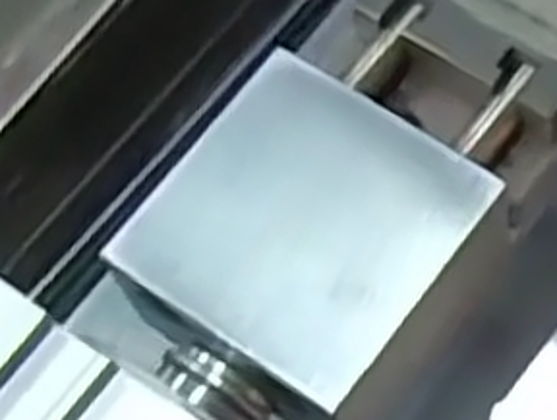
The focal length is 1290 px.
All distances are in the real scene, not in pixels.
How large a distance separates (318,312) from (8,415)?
1.67 inches

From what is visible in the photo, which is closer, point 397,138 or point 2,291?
point 2,291

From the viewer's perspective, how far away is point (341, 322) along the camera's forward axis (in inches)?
6.67

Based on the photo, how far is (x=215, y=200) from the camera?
18.0cm

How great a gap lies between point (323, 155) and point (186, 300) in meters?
0.028

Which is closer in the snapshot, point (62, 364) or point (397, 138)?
point (62, 364)

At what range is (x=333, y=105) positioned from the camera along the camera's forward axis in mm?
182

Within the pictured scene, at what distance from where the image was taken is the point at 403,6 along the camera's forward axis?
0.195 meters

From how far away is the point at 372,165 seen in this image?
178 mm

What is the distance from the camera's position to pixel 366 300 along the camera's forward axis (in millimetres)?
171

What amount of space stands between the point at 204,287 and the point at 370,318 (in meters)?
0.023

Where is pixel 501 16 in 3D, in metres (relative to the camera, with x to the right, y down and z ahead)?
(0.034, -0.029, 0.196)

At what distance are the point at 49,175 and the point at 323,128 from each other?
167mm

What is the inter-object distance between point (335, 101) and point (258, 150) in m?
0.013

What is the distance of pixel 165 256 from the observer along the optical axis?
0.177m

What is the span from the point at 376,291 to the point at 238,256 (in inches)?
0.76

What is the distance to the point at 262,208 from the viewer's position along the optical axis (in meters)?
0.179

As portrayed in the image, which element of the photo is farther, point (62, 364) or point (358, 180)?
point (358, 180)

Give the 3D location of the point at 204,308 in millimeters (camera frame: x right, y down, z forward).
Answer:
(-10, 13, 173)

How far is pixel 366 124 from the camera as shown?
0.180 metres

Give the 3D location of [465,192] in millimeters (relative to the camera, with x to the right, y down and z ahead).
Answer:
(25, -2, 175)
